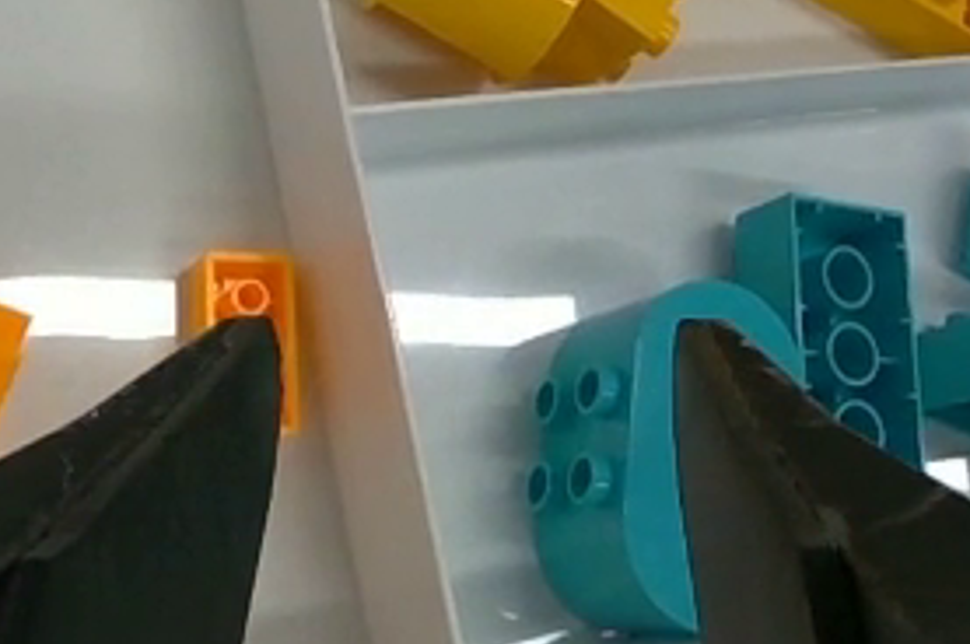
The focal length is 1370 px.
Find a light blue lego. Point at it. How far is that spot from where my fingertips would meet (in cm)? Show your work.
Where the fingertips would meet: pixel (493, 347), depth ≈ 14.9 cm
Light blue lego: pixel (604, 477), depth ≈ 23.7 cm
Forward = object depth - fingertip depth = 23.7 - 14.9 = 8.8 cm
Right of the fingertips ≈ 1.6 cm
Down from the fingertips ≈ 3.2 cm
Distance = sqrt(forward^2 + right^2 + down^2) = sqrt(8.8^2 + 1.6^2 + 3.2^2) = 9.5 cm
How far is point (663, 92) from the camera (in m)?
0.27
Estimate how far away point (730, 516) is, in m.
0.11
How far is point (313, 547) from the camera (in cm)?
24.1
